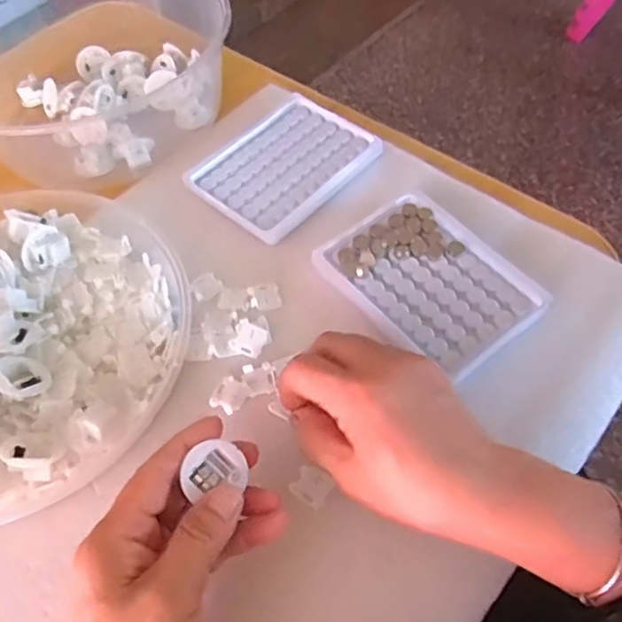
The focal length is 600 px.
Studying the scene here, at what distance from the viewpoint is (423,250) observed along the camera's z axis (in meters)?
0.403

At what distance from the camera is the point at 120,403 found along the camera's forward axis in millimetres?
339

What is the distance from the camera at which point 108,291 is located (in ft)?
1.267

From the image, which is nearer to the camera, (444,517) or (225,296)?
(444,517)

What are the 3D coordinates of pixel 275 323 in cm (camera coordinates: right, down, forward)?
(-2.4, 0.9, 39.7)

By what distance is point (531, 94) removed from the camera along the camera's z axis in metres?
1.611

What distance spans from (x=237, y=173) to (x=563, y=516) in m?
0.326

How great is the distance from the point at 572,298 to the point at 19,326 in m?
0.348

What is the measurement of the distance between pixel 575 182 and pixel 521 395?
4.090 ft

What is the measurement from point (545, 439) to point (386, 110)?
4.660 ft

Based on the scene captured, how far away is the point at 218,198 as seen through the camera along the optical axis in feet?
1.461

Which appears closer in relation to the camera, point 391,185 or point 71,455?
point 71,455

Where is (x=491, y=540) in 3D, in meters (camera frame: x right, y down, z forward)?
(0.083, 0.106, 0.275)

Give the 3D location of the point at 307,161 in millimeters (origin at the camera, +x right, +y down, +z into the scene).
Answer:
(-3, -117, 465)

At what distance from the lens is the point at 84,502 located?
339 mm

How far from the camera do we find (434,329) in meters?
0.372

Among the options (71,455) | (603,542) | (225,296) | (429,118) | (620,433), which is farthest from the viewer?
(429,118)

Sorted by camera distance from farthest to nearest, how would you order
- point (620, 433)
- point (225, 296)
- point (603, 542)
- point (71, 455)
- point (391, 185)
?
point (620, 433), point (391, 185), point (225, 296), point (71, 455), point (603, 542)

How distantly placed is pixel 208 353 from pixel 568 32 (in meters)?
1.836

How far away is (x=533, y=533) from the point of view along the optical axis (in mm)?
272

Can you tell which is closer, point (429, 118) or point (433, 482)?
point (433, 482)

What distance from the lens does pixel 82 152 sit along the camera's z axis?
48.2 centimetres

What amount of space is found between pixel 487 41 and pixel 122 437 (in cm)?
180.3
